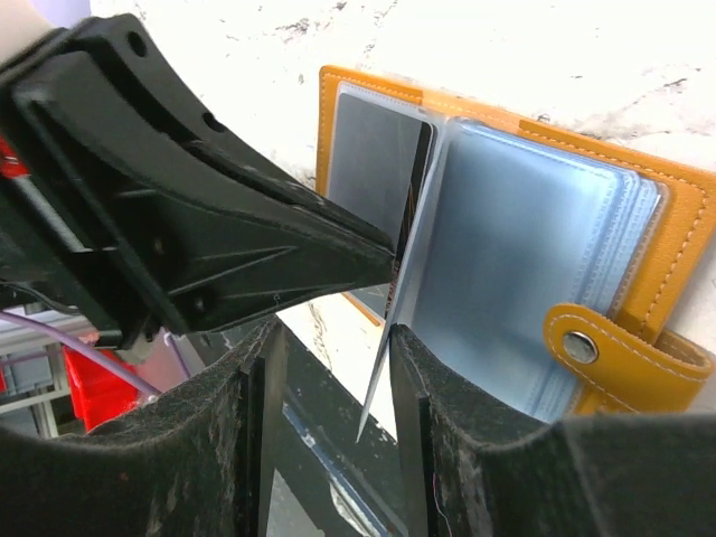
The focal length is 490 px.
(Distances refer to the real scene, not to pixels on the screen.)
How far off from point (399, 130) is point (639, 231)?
8.9 centimetres

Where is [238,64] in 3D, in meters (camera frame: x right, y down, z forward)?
(-0.071, -0.122, 0.289)

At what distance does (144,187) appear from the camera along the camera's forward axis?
14.6 centimetres

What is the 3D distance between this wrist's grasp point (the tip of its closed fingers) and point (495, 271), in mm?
54

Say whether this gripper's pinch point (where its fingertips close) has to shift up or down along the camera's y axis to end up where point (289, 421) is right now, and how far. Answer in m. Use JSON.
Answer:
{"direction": "down", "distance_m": 0.082}

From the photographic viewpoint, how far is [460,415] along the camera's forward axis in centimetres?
7.8

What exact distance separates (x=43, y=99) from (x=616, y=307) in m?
0.155

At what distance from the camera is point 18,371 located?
2.045m

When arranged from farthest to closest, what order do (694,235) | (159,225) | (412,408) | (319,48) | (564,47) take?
(319,48) > (159,225) > (564,47) > (694,235) > (412,408)

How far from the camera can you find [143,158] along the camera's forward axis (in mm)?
138

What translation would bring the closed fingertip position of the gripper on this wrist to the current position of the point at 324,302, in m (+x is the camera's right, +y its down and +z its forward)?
(-0.011, -0.001, 0.115)

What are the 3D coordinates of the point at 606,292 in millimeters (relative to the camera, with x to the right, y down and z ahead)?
(66, 6, 128)

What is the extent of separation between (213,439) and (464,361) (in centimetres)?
11.9

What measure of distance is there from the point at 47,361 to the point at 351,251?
7.978ft

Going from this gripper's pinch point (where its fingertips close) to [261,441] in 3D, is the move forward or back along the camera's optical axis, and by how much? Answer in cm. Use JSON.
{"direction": "back", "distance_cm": 4.3}

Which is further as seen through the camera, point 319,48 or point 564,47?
point 319,48

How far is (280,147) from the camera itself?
0.885ft

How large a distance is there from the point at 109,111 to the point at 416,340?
10.4cm

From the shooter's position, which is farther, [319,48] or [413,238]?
[319,48]

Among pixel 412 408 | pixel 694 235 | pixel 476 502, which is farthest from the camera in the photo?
pixel 694 235

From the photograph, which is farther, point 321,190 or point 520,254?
point 321,190

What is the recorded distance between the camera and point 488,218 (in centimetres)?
15.3

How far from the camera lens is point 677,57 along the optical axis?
0.379ft

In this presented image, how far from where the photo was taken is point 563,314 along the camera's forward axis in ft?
0.427

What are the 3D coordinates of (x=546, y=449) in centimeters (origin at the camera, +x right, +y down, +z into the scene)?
(1.4, 1.3, 3.5)

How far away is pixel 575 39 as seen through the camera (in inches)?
5.24

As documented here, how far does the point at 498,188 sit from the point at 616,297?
4.5 centimetres
